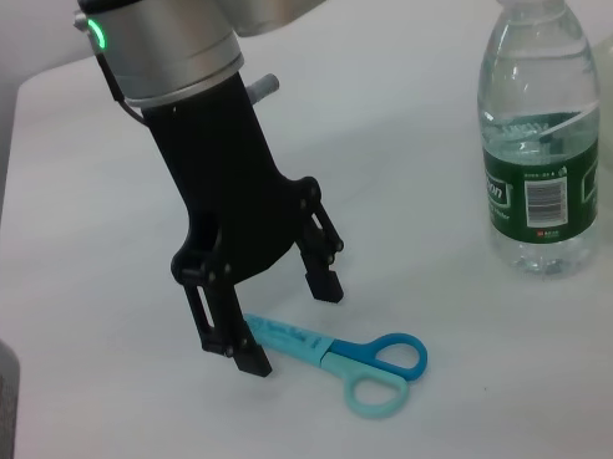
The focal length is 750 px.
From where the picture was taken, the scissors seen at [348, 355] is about 414 mm away.
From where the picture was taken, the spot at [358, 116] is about 618 mm away.
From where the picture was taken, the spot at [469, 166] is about 530 mm away.
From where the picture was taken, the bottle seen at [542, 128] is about 364 mm away.
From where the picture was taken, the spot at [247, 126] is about 351 mm away.
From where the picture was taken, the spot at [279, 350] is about 432 mm away.
